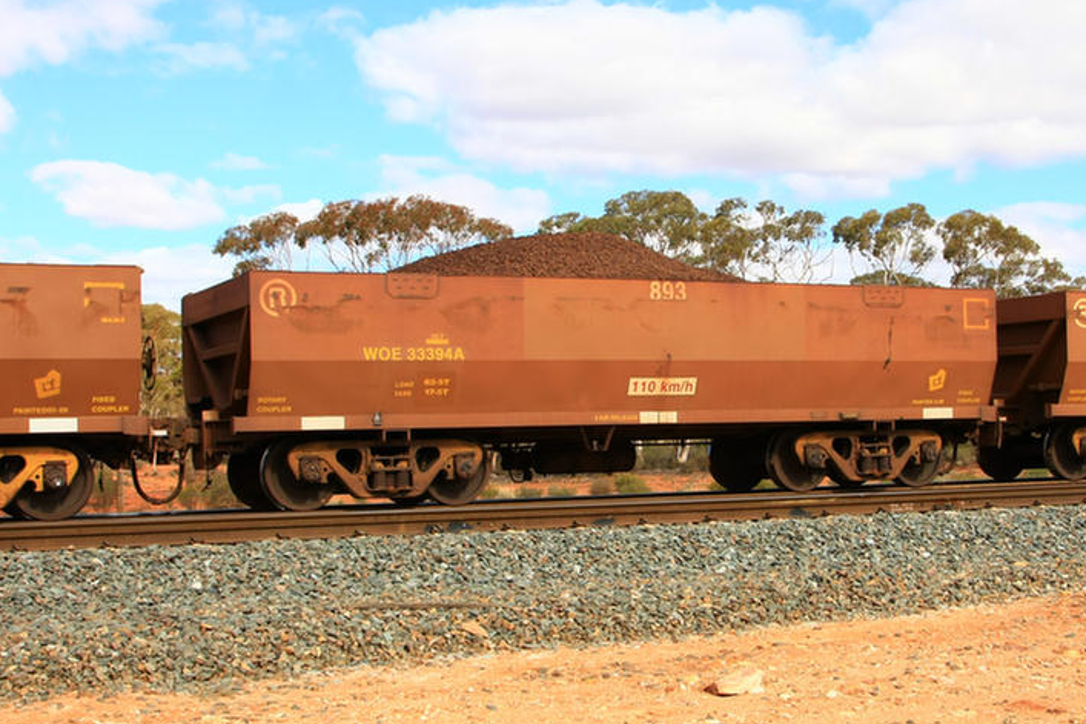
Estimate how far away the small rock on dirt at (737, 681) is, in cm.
698.4
